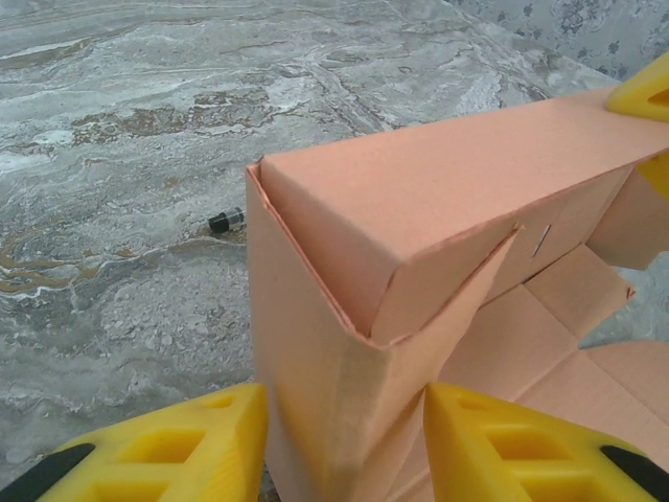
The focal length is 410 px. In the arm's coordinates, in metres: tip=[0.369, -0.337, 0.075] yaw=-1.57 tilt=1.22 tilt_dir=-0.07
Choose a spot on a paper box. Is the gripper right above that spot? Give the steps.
Paper box: pixel (421, 255)
Spot straight below the gripper: (345, 406)
Error right in the picture ~ -0.001 m
Error up in the picture ~ -0.004 m
Picture right, in the arm's axes = (cos(yaw), sin(yaw)) = (cos(-1.57), sin(-1.57)) = (0.001, -1.000)
Picture up, in the arm's axes = (-sin(yaw), cos(yaw)) = (1.000, 0.001)
Move = error right * picture right + error up * picture up = -0.001 * (0.001, -1.000) + (-0.004) * (1.000, 0.001) = (-0.004, 0.001) m
Target = tip + move = (0.369, -0.337) + (-0.004, 0.001) = (0.365, -0.336) m
Length of the move = sqrt((-0.004)**2 + 0.001**2) = 0.004 m
Lined up (within 0.02 m)? 0.004 < 0.02, so yes
